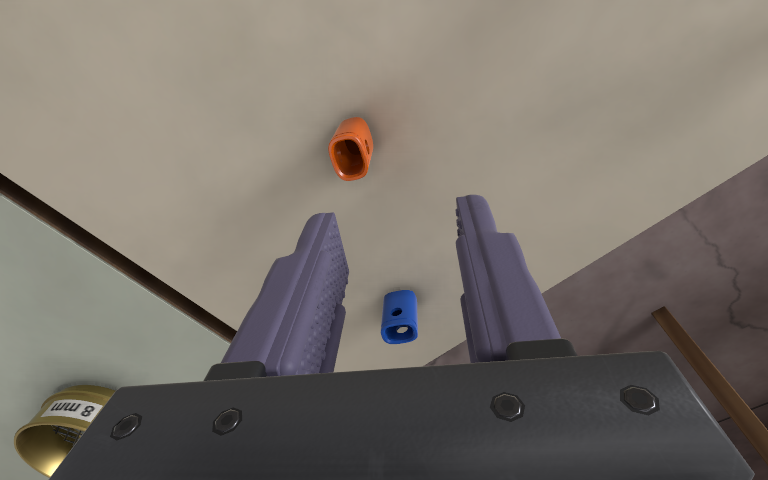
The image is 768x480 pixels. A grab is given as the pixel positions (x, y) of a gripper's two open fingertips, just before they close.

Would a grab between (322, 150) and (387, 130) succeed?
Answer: Yes

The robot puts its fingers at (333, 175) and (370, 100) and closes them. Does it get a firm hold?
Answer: Yes

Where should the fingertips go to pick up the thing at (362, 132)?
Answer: [[320, 149], [390, 133]]

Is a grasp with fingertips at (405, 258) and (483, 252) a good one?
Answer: No

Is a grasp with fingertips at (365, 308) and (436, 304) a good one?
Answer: Yes

